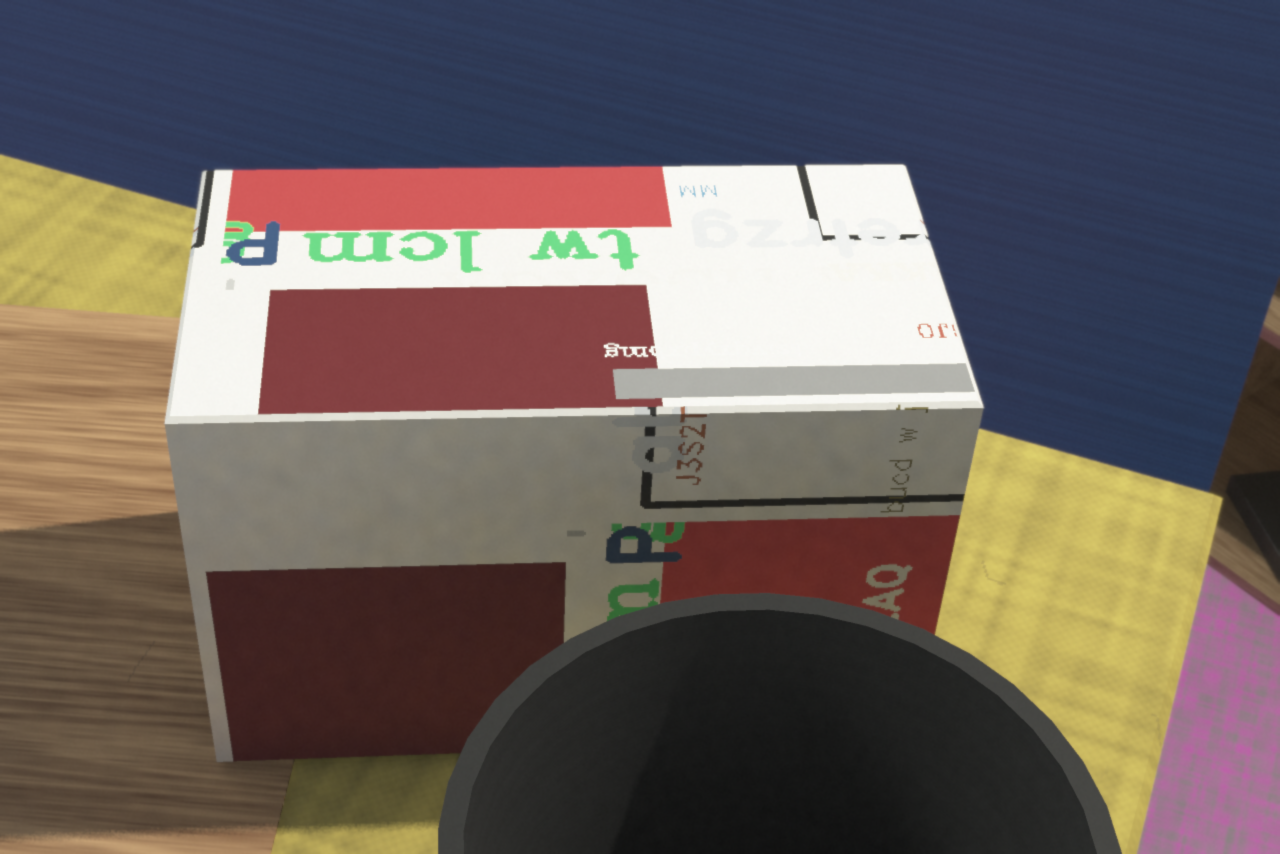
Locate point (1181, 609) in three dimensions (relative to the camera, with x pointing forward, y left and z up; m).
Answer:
(0.377, -0.105, -0.035)

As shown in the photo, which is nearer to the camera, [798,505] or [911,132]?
[798,505]

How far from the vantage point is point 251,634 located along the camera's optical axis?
317 millimetres

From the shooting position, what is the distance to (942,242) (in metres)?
0.75

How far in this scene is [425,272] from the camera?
31.5 cm

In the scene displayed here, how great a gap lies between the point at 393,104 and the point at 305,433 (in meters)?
0.54

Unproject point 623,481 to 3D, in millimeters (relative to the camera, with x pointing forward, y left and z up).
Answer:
(301, 3, -8)

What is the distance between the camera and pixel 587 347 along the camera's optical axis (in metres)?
0.30

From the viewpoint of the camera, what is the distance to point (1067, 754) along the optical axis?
24.0 centimetres

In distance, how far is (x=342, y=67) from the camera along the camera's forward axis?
2.649ft

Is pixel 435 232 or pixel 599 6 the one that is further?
pixel 599 6

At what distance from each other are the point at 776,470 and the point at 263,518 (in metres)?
0.08

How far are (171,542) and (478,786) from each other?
0.531 feet

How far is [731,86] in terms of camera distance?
2.437 feet

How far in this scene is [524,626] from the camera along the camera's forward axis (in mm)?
321

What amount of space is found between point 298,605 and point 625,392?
0.214ft

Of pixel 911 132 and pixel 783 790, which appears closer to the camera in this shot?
pixel 783 790

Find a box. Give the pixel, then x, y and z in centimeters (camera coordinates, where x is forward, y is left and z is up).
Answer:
(543,425), at (29.2, 1.4, 0.0)
